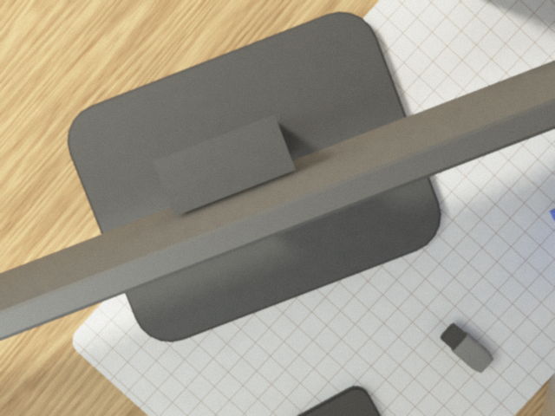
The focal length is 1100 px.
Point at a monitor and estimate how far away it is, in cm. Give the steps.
Position in the image: (314, 111)
Edges: (221, 54), (311, 290)
Apparent size = √((311 - 221)² + (290 - 54)²) = 253 px
True size ≈ 16.9 cm
Distance = focal length × true size / apparent size = 1100 × 16.9 / 253 = 73.5 cm
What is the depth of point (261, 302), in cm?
74.0
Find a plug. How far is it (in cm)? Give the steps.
Position in the image: (466, 347)
Edges: (446, 330), (488, 366)
Apparent size = √((488 - 446)² + (366 - 330)²) = 55 px
True size ≈ 3.7 cm
Distance = focal length × true size / apparent size = 1100 × 3.7 / 55 = 74.0 cm
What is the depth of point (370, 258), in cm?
73.8
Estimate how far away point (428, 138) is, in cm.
34.7
